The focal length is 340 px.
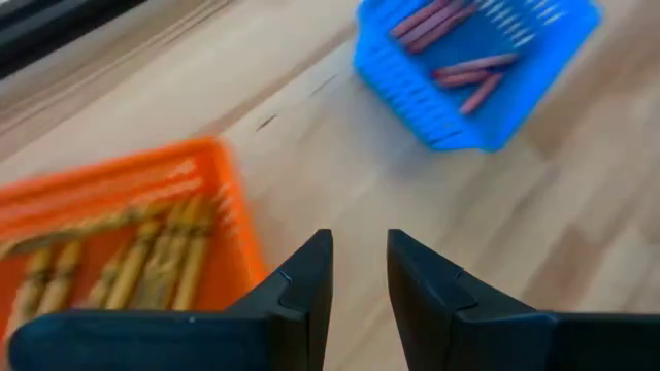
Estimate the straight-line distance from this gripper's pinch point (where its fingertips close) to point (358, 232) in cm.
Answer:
11.0

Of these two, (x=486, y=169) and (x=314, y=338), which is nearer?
(x=314, y=338)

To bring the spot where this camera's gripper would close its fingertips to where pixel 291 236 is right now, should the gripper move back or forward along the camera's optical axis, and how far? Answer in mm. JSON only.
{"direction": "forward", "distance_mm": 97}

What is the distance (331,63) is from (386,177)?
8.9 centimetres

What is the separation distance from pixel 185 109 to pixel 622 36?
1.342ft

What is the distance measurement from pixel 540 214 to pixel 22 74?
1.162 ft

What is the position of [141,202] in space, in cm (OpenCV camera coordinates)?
(-10.0, 0.8, 17.5)

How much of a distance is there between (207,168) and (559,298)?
0.874ft

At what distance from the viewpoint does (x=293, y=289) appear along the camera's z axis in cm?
6.6

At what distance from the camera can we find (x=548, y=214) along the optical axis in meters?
0.263

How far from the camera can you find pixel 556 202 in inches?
10.51

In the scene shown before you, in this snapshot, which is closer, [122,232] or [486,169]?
[122,232]

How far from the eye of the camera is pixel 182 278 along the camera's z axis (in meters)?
0.178

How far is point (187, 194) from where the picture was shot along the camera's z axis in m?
0.184

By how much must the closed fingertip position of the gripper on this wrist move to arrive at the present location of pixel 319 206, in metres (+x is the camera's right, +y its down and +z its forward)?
(-0.018, -0.007, 0.105)

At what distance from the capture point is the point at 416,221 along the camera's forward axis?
0.231m

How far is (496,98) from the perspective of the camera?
0.806ft

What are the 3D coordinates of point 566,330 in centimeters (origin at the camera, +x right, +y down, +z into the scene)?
(2.6, 1.6, 3.6)

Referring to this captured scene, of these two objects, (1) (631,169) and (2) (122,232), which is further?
(1) (631,169)

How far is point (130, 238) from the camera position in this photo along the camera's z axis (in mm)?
178

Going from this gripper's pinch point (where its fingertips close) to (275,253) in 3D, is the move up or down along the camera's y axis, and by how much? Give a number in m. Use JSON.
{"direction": "down", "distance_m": 0.020}

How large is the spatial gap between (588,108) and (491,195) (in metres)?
0.141

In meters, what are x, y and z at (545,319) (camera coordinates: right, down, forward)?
(0.025, 0.016, 0.039)

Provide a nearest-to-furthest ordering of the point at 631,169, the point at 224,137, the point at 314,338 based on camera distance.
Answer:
the point at 314,338 → the point at 224,137 → the point at 631,169

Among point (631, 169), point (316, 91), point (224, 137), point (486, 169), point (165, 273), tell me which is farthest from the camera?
point (631, 169)

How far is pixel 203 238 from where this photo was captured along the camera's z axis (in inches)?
7.24

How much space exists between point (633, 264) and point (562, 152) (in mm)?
111
